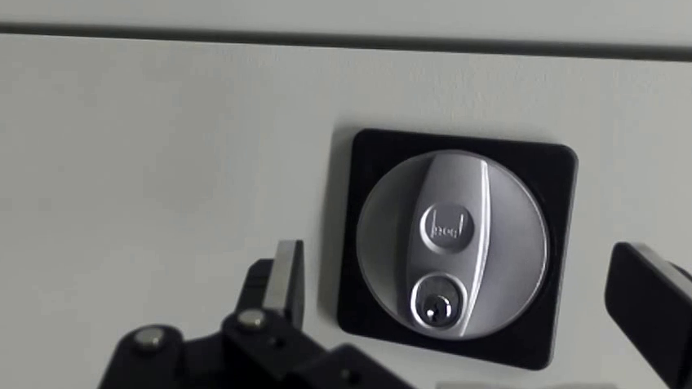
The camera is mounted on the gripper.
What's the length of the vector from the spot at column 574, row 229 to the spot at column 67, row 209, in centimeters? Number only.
23.6
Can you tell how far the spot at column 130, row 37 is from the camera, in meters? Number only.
0.271
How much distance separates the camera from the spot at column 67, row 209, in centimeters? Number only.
28.0
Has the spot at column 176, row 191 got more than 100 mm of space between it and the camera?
Yes
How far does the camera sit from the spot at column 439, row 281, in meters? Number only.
0.211
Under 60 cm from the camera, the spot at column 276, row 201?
Yes
